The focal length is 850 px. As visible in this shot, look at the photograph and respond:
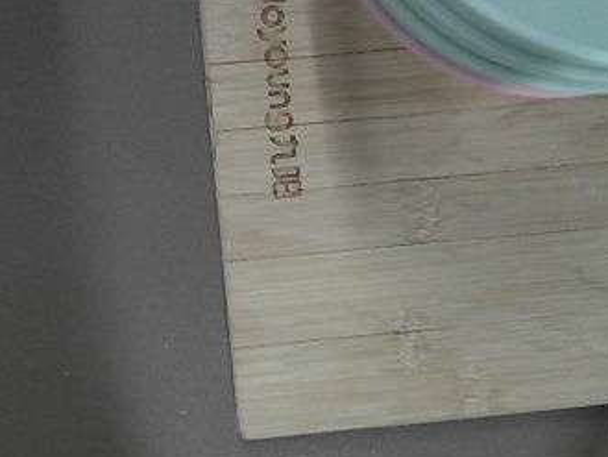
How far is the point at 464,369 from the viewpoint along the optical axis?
30.6cm

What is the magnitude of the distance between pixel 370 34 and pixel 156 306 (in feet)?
0.400

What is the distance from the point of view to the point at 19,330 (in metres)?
0.303

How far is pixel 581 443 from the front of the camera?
1.084 feet

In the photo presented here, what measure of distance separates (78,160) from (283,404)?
11.2 cm

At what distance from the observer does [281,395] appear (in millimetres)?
301

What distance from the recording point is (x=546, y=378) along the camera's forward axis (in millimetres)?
310

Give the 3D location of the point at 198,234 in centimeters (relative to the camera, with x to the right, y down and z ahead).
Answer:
(-3.8, 0.2, 30.5)

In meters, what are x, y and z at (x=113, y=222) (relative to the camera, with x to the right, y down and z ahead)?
(-0.068, -0.002, 0.302)

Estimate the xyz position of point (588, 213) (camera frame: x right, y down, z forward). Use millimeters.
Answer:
(98, -5, 304)

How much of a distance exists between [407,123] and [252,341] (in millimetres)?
92

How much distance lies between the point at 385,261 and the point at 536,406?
0.075 meters

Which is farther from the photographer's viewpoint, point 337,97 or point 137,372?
point 137,372

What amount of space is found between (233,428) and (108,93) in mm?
130

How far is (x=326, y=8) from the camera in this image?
11.24 inches

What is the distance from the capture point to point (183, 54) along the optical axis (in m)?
0.297

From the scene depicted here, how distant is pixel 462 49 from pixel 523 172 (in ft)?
0.325

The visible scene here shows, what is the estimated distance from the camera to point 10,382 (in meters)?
0.305

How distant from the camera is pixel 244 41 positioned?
284mm
